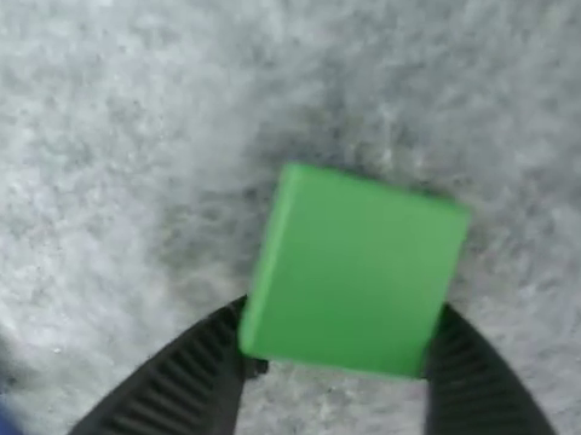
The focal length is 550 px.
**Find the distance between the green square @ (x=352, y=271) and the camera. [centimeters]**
9.7 centimeters

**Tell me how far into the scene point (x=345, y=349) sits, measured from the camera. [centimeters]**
10.4 centimeters

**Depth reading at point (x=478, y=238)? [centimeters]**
10.4 centimeters

